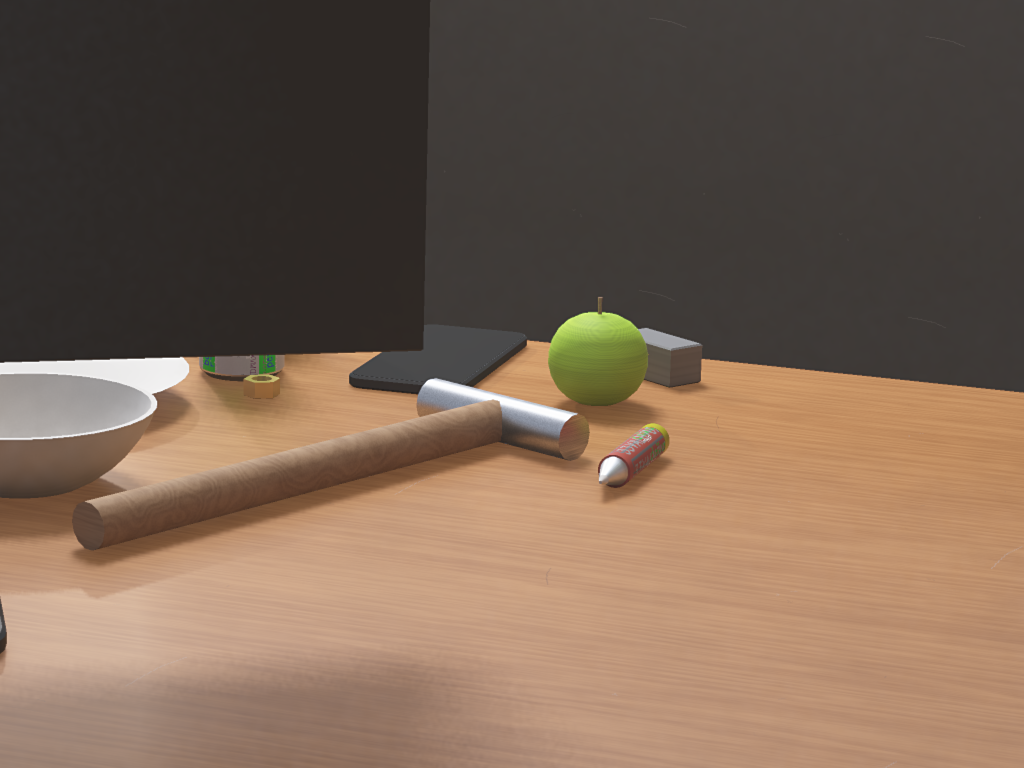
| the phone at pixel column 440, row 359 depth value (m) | 1.8 |
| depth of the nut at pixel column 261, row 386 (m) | 1.7 |
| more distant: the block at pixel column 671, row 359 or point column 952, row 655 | block at pixel column 671, row 359 |
